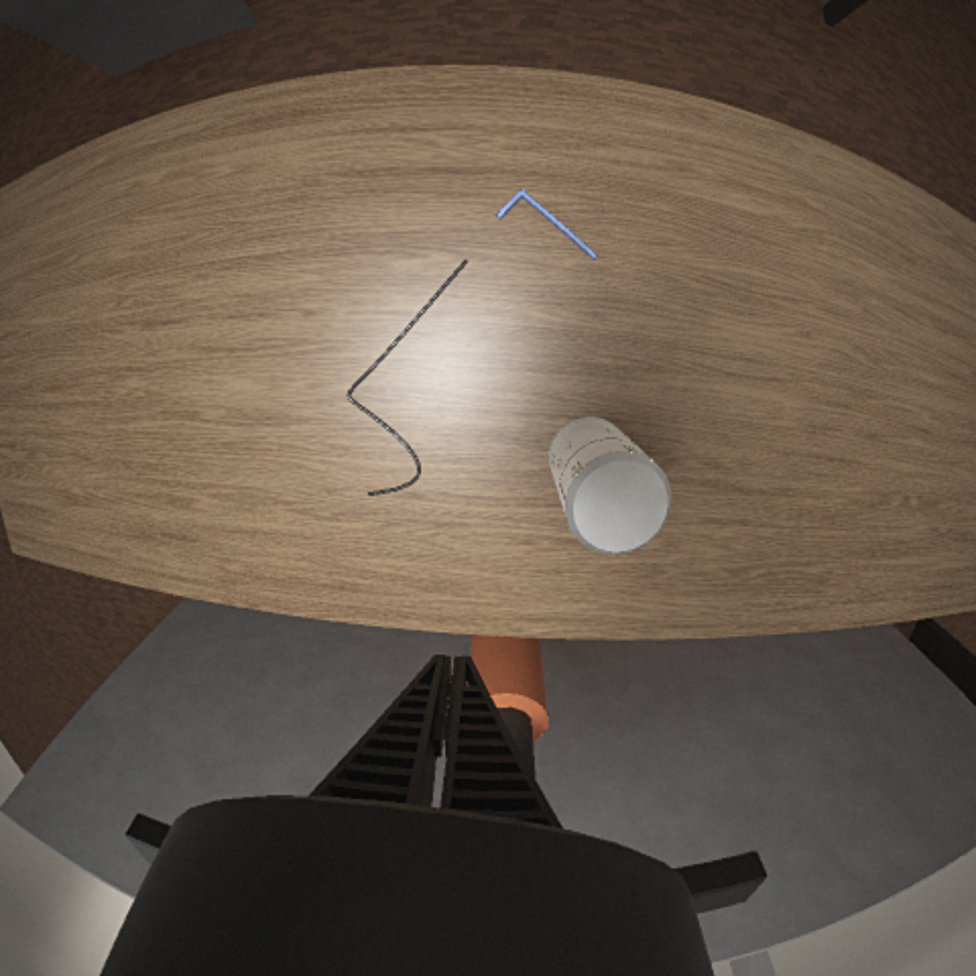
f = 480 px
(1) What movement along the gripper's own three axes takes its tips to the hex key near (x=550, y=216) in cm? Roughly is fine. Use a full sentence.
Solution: The fingertips will meet the hex key near (x=550, y=216) after a gripper-frame move of 5 cm to the right, 17 cm up and 28 cm forward.
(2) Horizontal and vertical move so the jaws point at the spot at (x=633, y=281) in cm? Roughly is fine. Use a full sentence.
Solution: Aligning the claw with the spot at (x=633, y=281) in the end effector's frame takes 12 cm to the right and 12 cm up.
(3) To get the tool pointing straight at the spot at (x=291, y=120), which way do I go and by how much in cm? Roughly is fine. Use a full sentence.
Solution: The lateral and vertical move bringing the gripper in line with the spot at (x=291, y=120) is 17 cm to the left and 28 cm up.
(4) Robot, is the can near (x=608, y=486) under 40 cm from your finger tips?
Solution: Yes
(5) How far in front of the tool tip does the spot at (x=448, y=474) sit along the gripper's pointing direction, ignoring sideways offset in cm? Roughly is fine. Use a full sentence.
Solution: Along the tool axis, the spot at (x=448, y=474) sits beyond the tool tip by 29 cm.
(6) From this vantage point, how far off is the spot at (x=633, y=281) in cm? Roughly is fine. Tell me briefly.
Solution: The spot at (x=633, y=281) sits 35 cm from the camera.
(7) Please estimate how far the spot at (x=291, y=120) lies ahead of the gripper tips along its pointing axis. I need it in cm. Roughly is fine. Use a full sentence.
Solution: Ignoring sideways offset, the spot at (x=291, y=120) is ahead of the fingertips along the gripper's pointing direction by 29 cm.
